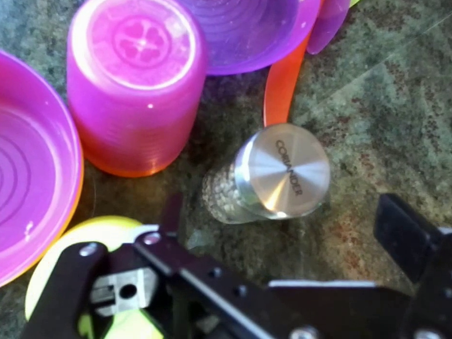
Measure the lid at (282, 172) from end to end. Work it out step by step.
Physical size ≈ 4.2 cm
Endpoints: (262, 129), (302, 215)
Size in the image = √((302 - 262)² + (215 - 129)²) = 95 px
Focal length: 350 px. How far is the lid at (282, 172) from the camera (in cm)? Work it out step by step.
Depth = focal length × physical size / size in the image = 350 × 4.2 / 95 = 15.5 cm
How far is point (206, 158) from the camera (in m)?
0.248
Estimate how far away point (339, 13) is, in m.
0.300
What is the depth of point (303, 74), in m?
0.283
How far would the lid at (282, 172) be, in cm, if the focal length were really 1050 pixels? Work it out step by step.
Depth = focal length × physical size / size in the image = 1050 × 4.2 / 95 = 46.4 cm
